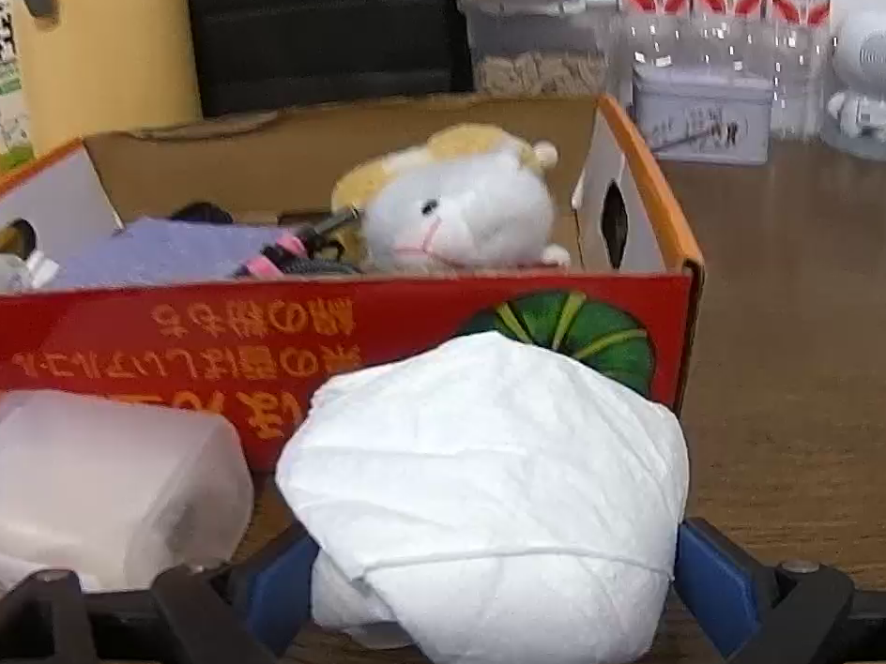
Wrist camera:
farther from camera (the red box near x=258, y=344 vs the white tissue pack near x=492, y=514): the red box
depth of the green striped pumpkin near x=578, y=334: 17.4 cm
breadth of the white tissue pack near x=492, y=514: 7.5 cm
